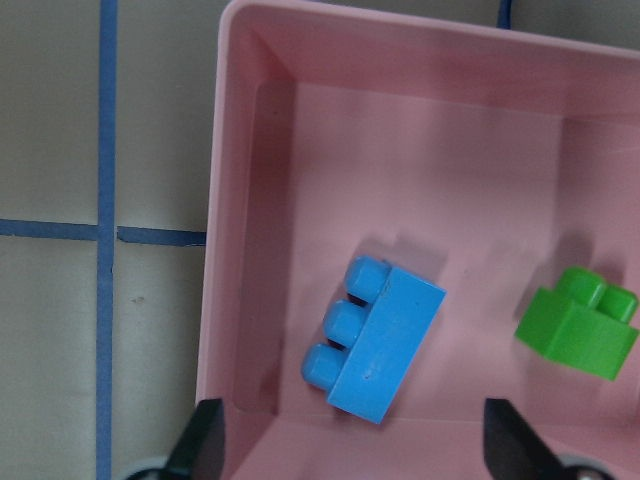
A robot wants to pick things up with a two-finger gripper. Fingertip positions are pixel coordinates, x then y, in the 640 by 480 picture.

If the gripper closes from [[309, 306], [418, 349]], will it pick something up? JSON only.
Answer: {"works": true}

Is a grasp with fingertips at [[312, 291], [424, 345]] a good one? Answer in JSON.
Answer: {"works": true}

